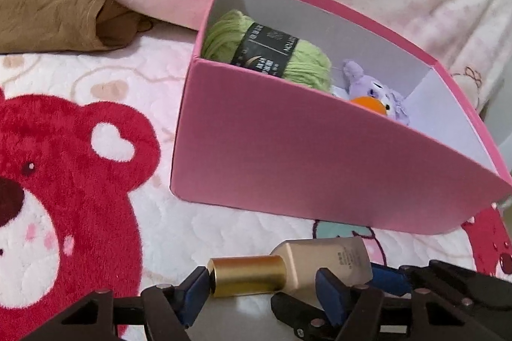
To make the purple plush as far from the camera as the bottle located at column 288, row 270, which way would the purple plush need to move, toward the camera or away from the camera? toward the camera
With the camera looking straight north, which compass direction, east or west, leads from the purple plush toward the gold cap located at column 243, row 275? west
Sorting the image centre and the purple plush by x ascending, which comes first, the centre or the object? the centre
